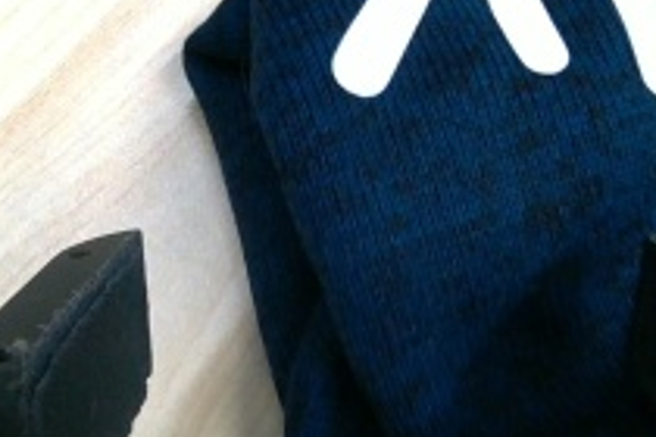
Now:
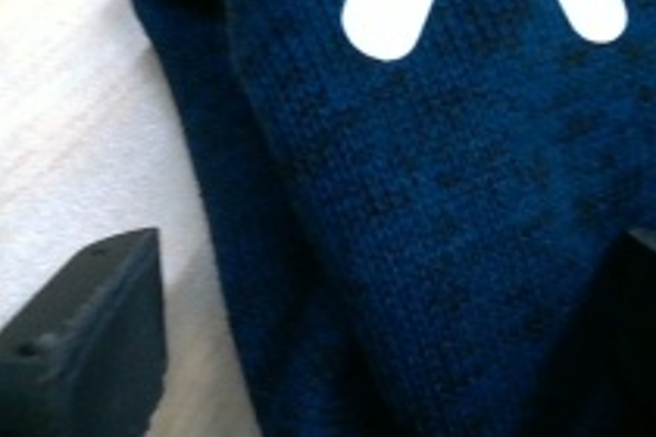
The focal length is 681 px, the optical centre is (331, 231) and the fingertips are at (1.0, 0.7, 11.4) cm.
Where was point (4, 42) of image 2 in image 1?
[80, 100]
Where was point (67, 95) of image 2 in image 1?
[129, 143]
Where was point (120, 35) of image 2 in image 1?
[173, 94]
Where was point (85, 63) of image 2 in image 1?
[145, 117]
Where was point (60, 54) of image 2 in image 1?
[125, 110]
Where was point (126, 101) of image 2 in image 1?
[177, 148]
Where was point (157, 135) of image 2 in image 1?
[202, 176]
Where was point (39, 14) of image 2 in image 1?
[108, 77]
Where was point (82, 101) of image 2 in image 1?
[142, 148]
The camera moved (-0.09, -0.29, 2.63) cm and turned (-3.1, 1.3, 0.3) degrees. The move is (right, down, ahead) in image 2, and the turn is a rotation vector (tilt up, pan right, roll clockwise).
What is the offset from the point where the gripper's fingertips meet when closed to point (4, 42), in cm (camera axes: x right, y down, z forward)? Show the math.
In image 1: (80, 100)
Lens distortion: small
With the camera's turn undone = (80, 100) rotated by (3.1, -1.3, -0.3) degrees = (58, 61)
Shift in x = 58 - 4 = 54 px
Pixels from centre = 58 - 331 = -273 px
Depth = (focal length × move right - pixels from centre × move ahead) / shift = (681 × (-0.09) - (-273) × 2.63) / 54 = (-61.29 - (-717.99)) / 54 = 656.7 / 54 = 12.2 cm
Right of the camera = (x - centre x) × depth / focal length = (4 - 331) × 12.2 / 681 = -5.9 cm
Down from the camera = (y - centre y) × depth / focal length = (42 - 231) × 12.2 / 681 = -3.4 cm
Offset = (right, down, depth) - fingertips = (-5.9, -3.4, 12.2) - (1.0, 0.7, 11.4) = (-6.9, -4.1, 0.8) cm
Between the fingers? no
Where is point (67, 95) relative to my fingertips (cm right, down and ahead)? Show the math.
In image 1: (129, 143)
Lens distortion: small
With the camera's turn undone = (129, 143) rotated by (3.1, -1.3, -0.3) degrees = (110, 106)
Shift in x = 110 - 67 = 43 px
Pixels from centre = 110 - 331 = -221 px
Depth = (focal length × move right - pixels from centre × move ahead) / shift = (681 × (-0.09) - (-221) × 2.63) / 43 = (-61.29 - (-581.23)) / 43 = 519.94 / 43 = 12.1 cm
Right of the camera = (x - centre x) × depth / focal length = (67 - 331) × 12.1 / 681 = -4.7 cm
Down from the camera = (y - centre y) × depth / focal length = (95 - 231) × 12.1 / 681 = -2.4 cm
Offset = (right, down, depth) - fingertips = (-4.7, -2.4, 12.1) - (1.0, 0.7, 11.4) = (-5.7, -3.1, 0.7) cm
Between the fingers? no
